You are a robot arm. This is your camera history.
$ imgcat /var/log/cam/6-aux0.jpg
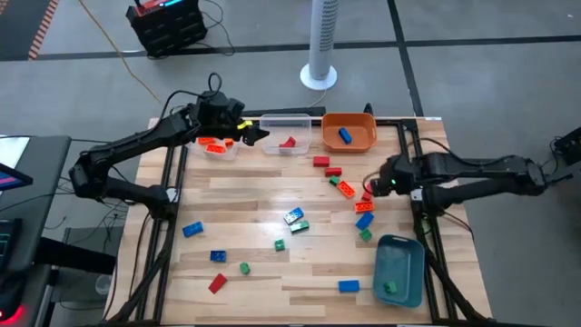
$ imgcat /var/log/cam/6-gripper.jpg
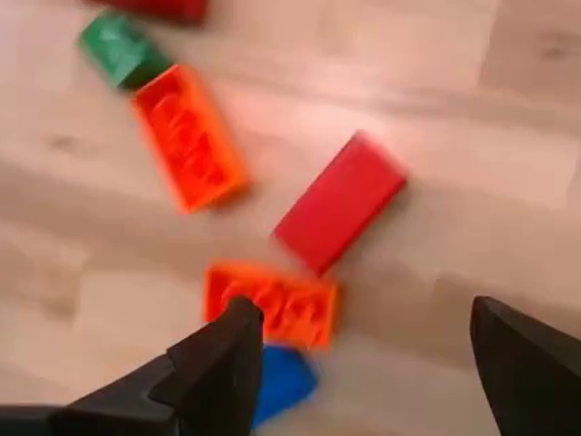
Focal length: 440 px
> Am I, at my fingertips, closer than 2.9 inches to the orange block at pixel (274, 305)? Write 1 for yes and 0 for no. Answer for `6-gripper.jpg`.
0
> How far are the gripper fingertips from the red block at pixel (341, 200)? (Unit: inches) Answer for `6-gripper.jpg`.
3.5
